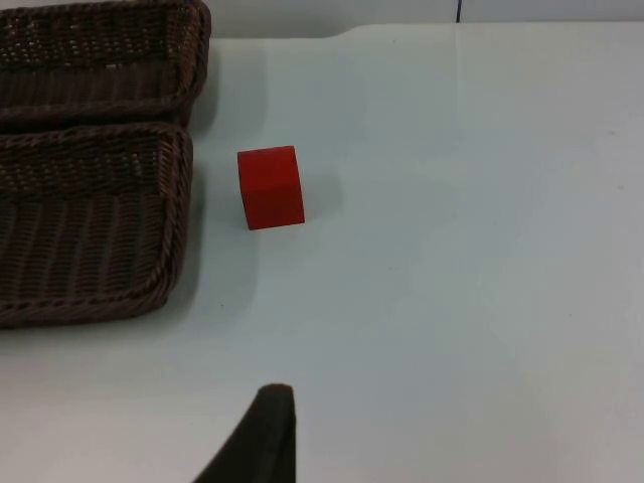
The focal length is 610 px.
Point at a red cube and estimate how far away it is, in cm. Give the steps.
Position in the image: (269, 176)
Opposite edges: (265, 148), (275, 225)
Size in the image = √((275 − 265)² + (225 − 148)²) = 78 px
Actual size ≈ 6.5 cm
Depth = focal length × actual size ÷ size in the image = 610 × 6.5 ÷ 78 = 50.8 cm
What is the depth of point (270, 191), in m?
0.49
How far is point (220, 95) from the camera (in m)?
0.66
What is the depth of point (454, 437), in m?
0.40
